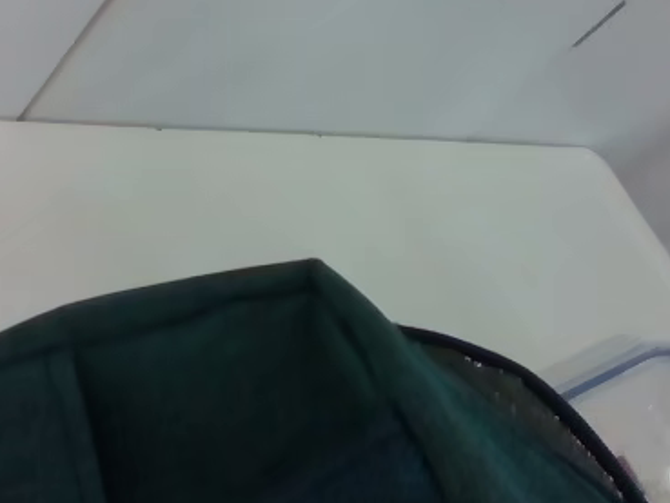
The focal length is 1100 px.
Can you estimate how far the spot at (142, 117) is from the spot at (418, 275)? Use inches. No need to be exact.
8 in.
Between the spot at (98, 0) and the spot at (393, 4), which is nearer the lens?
The spot at (98, 0).
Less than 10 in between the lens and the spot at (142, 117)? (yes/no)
No.
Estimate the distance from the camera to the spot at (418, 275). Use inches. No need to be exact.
26 in.
